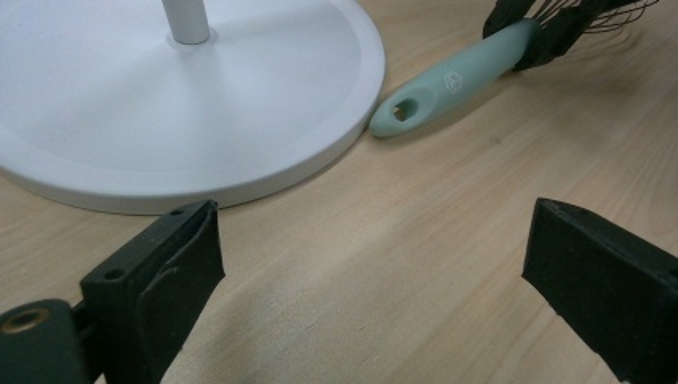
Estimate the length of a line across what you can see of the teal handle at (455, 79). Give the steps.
Physical size ≈ 2.1 cm
Edge pixels: (444, 60), (466, 97)
Size in pixels = √((466 − 444)² + (97 − 60)²) = 43 px
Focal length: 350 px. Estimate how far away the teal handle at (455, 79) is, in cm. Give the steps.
Depth = focal length × physical size / size in pixels = 350 × 2.1 / 43 = 17.1 cm
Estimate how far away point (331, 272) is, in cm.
12.9
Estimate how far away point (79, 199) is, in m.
0.126
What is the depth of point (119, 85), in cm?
15.6
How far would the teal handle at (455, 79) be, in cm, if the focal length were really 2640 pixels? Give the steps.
Depth = focal length × physical size / size in pixels = 2640 × 2.1 / 43 = 128.9 cm
